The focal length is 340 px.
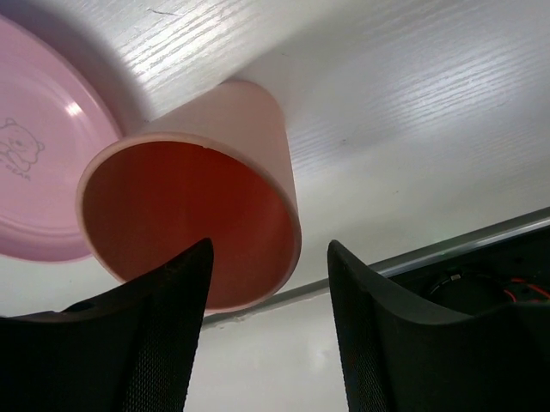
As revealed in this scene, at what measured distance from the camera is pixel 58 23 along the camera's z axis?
206 mm

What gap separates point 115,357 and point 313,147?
199mm

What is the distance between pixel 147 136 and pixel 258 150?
37mm

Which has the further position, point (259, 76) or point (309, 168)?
point (309, 168)

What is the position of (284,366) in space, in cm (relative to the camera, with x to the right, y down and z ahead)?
(0.2, 18.7, 38.6)

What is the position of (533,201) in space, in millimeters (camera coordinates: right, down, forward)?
(192, -2, 256)

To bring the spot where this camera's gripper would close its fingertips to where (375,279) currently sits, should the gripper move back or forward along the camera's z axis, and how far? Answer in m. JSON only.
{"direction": "back", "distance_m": 0.051}

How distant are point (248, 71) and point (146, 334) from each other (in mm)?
180

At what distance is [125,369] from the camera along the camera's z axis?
6.8 cm

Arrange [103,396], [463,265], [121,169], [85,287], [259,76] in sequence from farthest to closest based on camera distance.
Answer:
[85,287] > [463,265] > [259,76] > [121,169] > [103,396]

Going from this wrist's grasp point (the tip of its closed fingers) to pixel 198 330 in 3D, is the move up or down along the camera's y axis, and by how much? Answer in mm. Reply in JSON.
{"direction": "down", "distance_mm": 29}

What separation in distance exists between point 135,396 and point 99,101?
19.0cm

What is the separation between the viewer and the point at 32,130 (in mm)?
242

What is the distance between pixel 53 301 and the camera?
356 mm

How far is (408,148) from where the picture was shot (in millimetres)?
238

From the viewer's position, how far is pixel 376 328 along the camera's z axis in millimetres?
71

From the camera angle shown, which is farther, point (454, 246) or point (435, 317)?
point (454, 246)

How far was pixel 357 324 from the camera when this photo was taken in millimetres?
89

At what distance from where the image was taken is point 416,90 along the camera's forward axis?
216 millimetres

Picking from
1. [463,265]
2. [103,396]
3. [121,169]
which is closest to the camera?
[103,396]

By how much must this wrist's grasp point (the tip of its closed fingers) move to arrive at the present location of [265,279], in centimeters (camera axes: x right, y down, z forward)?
(-0.2, 1.5, 0.1)

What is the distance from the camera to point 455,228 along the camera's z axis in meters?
0.274

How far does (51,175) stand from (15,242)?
3.11 inches

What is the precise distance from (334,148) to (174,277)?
170 mm

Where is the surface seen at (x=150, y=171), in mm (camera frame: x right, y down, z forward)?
(-65, -16, 165)

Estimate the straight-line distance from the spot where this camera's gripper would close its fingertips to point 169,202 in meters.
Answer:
0.066

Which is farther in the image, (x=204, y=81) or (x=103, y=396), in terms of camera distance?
(x=204, y=81)
